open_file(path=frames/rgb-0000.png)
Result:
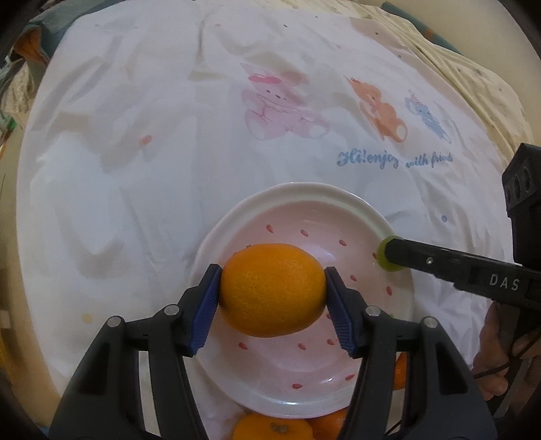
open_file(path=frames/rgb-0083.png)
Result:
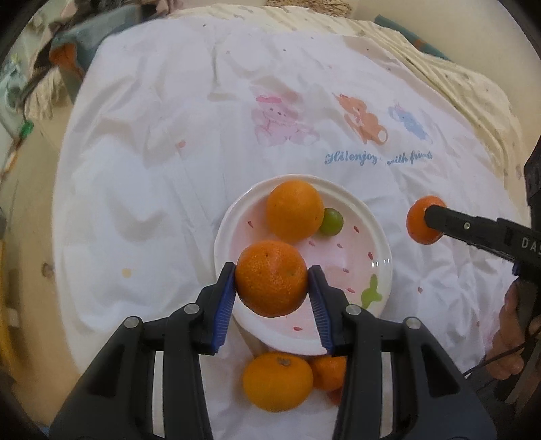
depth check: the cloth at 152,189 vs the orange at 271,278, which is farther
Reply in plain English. the cloth
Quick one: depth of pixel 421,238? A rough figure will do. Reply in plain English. Close to 14 centimetres.
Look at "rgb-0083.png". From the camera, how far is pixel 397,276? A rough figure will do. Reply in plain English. Somewhere near 22 centimetres.
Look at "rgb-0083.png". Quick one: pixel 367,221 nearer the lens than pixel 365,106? yes
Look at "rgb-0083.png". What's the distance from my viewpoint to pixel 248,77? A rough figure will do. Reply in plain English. It's about 34 centimetres away.
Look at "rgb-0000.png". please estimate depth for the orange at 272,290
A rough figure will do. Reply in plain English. Roughly 9 centimetres from the viewpoint.
